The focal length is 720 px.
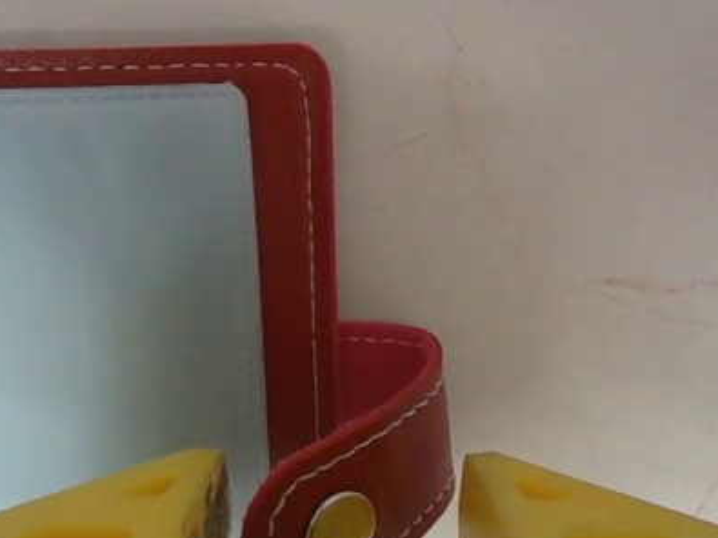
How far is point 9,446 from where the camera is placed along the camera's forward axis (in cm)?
10.5

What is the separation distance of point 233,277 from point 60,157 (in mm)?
30

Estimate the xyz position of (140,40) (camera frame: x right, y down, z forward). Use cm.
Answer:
(-3.1, -3.2, 9.7)

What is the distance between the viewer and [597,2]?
108 millimetres

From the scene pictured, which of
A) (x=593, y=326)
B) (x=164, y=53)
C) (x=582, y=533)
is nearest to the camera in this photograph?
(x=582, y=533)

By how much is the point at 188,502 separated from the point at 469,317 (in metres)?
0.06

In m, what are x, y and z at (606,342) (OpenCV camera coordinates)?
(0.041, 0.012, 0.122)

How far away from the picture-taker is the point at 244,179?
10.2 cm

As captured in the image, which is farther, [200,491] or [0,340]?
[0,340]

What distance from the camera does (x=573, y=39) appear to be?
0.11 meters

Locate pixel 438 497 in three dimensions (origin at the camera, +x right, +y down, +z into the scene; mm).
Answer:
(10, 29, 94)

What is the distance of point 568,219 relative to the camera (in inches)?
4.53

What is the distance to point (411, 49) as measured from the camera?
10.4 centimetres

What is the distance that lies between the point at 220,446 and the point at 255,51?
0.06 m

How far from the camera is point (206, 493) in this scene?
0.272 ft

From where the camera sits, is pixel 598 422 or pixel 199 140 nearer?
pixel 199 140

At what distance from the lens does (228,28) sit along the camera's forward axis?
9.9 centimetres

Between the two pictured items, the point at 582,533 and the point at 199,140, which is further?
the point at 199,140

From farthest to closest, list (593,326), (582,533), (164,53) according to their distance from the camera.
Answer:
(593,326) → (164,53) → (582,533)

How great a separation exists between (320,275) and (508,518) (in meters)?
0.05

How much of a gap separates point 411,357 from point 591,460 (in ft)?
0.14

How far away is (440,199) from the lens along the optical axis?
0.11 m
